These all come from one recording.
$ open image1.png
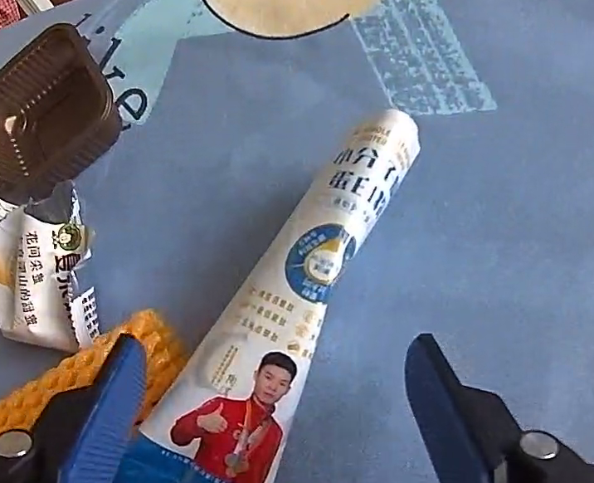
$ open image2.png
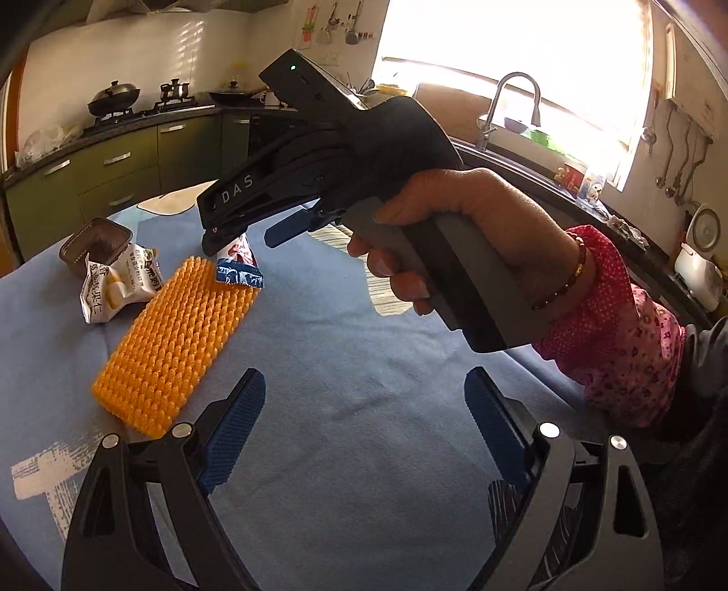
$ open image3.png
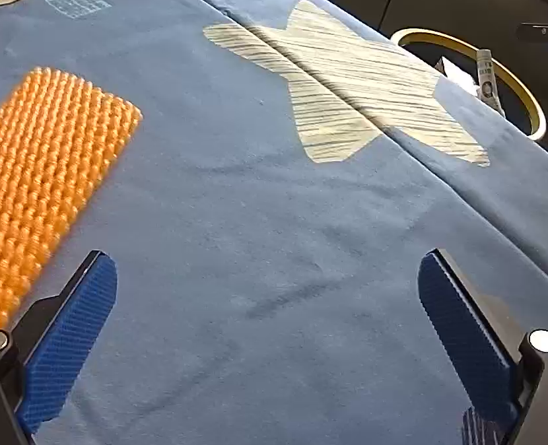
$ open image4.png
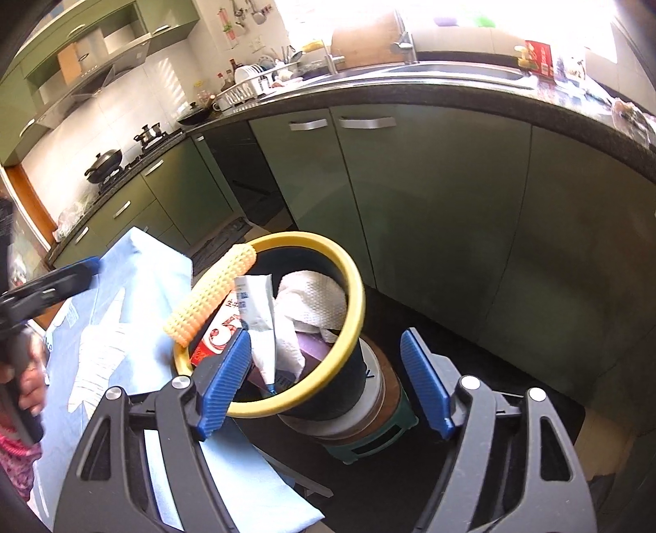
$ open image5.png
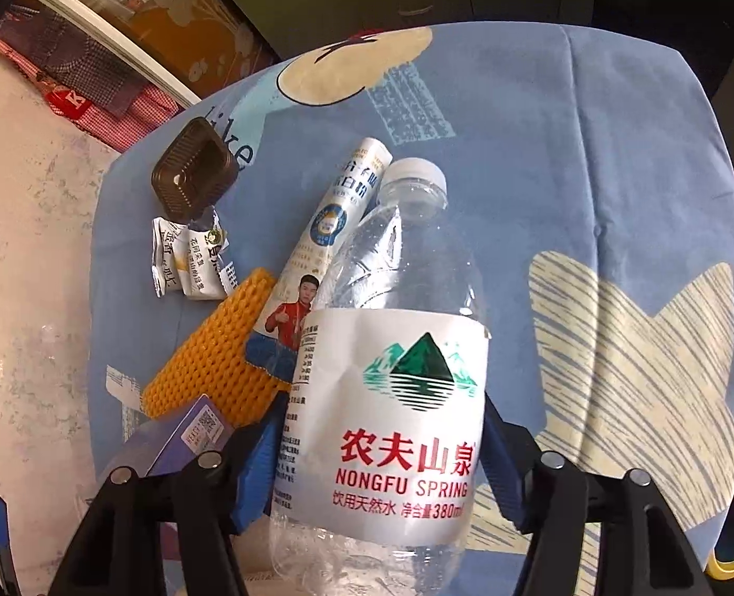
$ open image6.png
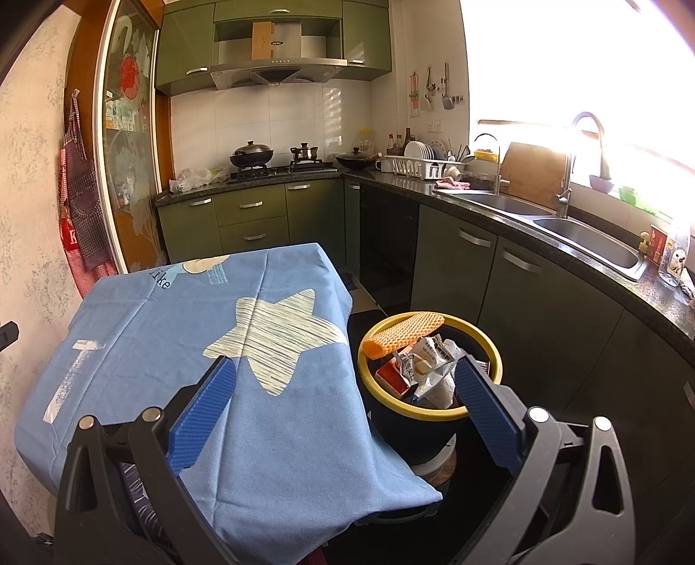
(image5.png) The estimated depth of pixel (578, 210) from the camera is 12.8cm.
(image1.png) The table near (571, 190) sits 14.8cm from the camera.
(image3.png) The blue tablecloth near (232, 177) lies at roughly 20.2cm from the camera.
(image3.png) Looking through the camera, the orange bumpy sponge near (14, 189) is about 13.9cm away.
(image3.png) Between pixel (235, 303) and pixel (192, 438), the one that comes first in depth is pixel (192, 438).
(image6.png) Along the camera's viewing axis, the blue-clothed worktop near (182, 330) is 38.0cm out.
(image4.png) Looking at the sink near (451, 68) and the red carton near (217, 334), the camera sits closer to the red carton.
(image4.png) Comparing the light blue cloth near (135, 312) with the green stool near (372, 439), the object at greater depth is the green stool.
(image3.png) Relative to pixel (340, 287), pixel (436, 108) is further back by 11.1cm.
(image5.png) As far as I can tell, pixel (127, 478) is 6.1cm from the camera.
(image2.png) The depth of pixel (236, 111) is 109.6cm.
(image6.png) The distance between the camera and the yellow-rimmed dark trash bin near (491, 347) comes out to 39.3cm.
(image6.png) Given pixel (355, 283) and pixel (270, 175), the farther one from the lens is pixel (355, 283).
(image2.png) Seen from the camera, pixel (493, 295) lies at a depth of 11.4cm.
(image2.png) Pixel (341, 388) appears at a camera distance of 16.8cm.
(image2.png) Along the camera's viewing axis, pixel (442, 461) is 13.9cm out.
